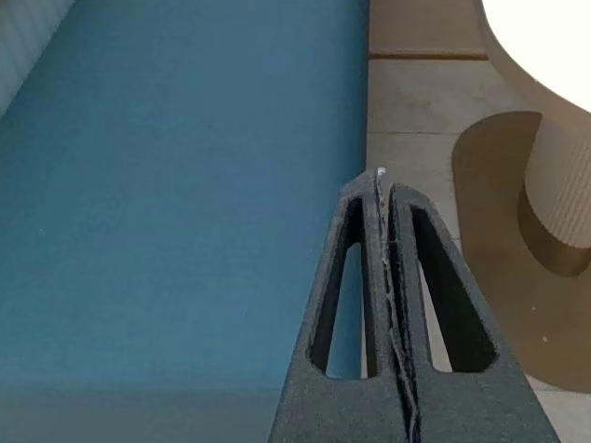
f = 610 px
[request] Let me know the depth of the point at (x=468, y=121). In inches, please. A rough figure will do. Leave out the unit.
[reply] 57
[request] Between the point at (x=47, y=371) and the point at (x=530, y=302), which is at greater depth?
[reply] point at (x=530, y=302)
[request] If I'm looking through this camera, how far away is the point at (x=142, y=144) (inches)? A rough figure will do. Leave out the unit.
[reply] 33
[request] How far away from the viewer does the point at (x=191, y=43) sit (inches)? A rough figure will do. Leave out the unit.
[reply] 39
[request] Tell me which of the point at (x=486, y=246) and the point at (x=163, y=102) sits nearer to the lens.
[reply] point at (x=163, y=102)
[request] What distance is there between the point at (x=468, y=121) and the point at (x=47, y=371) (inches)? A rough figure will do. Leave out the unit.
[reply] 45
